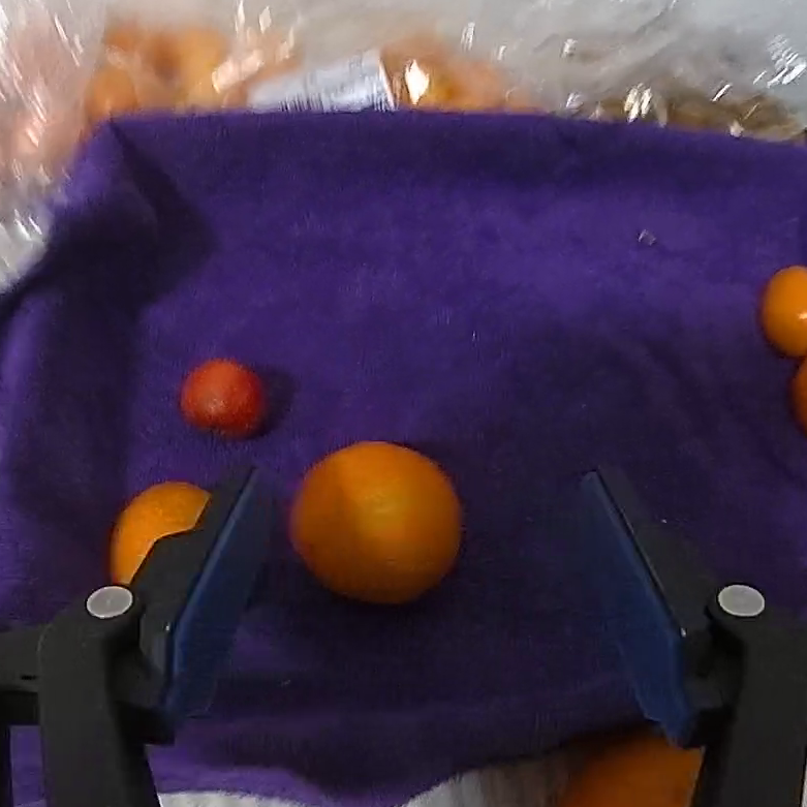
Along the camera's viewing axis, the purple cloth is 23 cm out.
The distance between the lens and the small red fruit is 16 cm.
